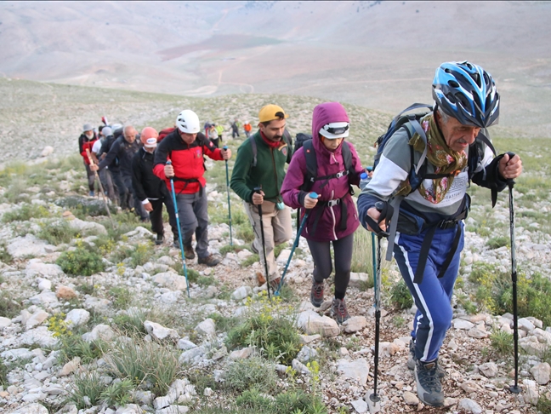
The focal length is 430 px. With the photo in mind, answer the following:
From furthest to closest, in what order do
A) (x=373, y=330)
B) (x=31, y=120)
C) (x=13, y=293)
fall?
(x=31, y=120)
(x=13, y=293)
(x=373, y=330)

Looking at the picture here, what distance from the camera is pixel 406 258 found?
3393mm

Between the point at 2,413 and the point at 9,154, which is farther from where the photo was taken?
the point at 9,154

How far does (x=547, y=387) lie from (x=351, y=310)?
7.55ft

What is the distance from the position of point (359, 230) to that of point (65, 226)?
599cm

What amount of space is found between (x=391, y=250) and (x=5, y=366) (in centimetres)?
417

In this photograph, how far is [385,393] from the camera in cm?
377

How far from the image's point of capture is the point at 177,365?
409cm

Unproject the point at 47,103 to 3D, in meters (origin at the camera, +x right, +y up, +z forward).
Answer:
(-21.60, 9.81, 41.88)

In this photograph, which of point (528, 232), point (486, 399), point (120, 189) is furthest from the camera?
point (120, 189)

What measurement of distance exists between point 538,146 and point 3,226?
25750 millimetres

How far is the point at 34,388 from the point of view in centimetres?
423

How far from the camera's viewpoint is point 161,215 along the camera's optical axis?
8.80 m

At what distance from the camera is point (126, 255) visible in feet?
26.0

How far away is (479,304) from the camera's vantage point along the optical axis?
196 inches

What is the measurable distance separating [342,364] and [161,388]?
1700mm

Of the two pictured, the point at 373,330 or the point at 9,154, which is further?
the point at 9,154

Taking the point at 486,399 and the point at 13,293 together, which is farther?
the point at 13,293

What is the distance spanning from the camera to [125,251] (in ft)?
26.2

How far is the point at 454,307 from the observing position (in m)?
4.97

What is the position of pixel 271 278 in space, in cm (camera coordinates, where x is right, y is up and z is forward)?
(-5, -103, 624)

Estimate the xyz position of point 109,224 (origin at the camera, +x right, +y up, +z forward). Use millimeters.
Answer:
(-3811, -401, 10075)

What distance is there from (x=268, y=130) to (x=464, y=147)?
3039mm
